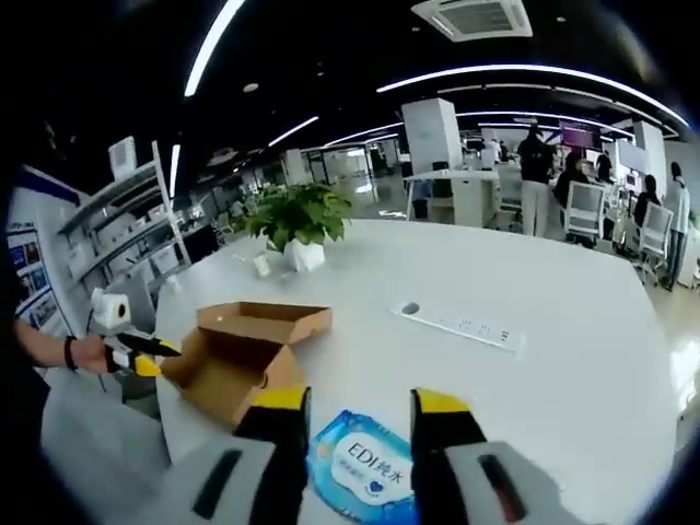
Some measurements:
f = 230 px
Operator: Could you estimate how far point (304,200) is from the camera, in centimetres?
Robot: 67.0 centimetres
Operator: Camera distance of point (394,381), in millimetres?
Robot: 345 millimetres
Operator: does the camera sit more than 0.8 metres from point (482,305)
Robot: no
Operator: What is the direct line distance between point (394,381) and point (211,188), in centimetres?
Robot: 618.1 centimetres
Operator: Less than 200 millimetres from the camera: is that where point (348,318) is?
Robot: no
